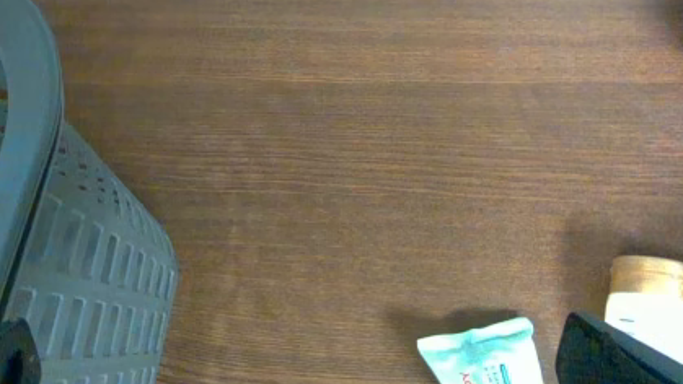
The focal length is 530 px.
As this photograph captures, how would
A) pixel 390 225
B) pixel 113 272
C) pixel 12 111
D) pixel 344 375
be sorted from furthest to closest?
pixel 390 225, pixel 344 375, pixel 113 272, pixel 12 111

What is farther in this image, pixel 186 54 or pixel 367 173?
pixel 186 54

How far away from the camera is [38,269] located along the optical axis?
20.9 cm

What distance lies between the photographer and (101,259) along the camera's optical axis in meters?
0.276

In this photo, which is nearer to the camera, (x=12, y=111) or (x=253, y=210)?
(x=12, y=111)

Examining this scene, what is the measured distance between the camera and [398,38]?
491 mm

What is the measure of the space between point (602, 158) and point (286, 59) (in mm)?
287

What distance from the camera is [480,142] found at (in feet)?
1.499

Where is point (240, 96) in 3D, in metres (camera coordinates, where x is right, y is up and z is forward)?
(-0.095, 0.089, 0.486)

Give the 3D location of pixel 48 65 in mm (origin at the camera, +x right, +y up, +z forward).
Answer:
(-105, 45, 180)

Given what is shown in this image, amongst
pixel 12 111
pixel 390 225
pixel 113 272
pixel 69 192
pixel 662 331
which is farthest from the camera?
pixel 390 225

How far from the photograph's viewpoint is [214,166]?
1.533ft

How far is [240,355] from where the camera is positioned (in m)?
0.419

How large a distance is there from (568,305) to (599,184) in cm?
10.1

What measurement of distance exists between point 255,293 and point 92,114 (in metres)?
0.239

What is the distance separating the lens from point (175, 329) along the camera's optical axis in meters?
0.428

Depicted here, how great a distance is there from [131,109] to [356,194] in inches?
9.11

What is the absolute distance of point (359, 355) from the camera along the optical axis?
1.358 feet

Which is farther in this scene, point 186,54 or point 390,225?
point 186,54

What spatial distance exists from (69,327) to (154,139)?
26.2 cm

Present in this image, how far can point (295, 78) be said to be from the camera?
0.487 m

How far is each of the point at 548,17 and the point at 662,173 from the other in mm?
166

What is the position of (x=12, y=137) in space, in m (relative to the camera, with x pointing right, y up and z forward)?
(-0.115, 0.019, 0.174)
